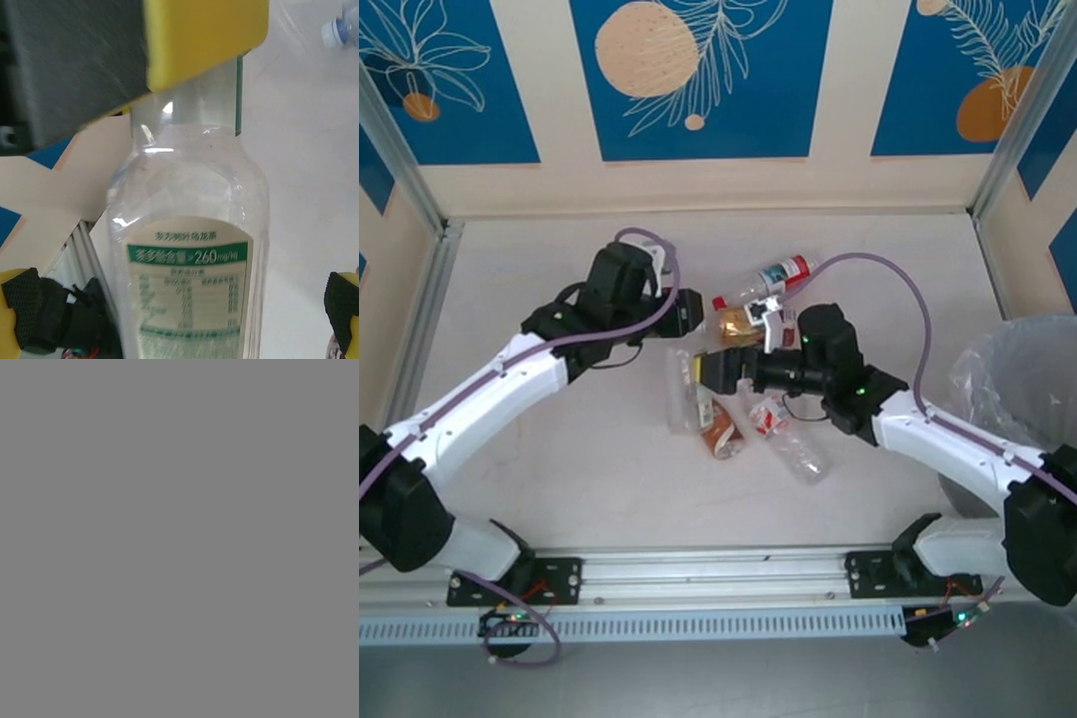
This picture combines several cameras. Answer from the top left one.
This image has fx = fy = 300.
**gripper-frame offset to the green label at [188, 255] in centimetres?**
0.2 cm to the right, 0.9 cm up, 0.4 cm forward

